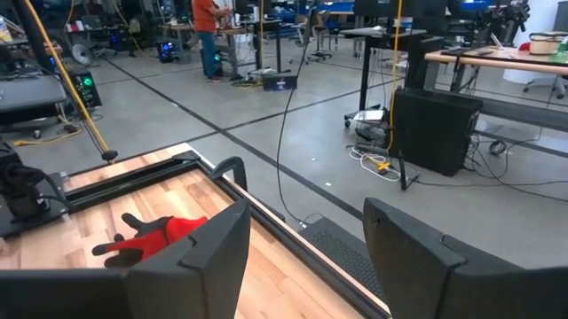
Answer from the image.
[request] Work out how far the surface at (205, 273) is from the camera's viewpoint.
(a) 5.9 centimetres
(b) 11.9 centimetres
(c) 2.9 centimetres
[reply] a
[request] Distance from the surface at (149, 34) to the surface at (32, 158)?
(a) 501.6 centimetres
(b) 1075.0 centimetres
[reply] a
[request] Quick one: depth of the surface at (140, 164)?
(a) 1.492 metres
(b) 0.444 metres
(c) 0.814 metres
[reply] c
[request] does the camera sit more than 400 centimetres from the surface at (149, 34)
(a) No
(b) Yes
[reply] b
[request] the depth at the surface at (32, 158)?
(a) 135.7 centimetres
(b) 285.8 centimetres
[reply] b
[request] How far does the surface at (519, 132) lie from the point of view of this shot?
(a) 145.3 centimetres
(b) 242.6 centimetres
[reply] b
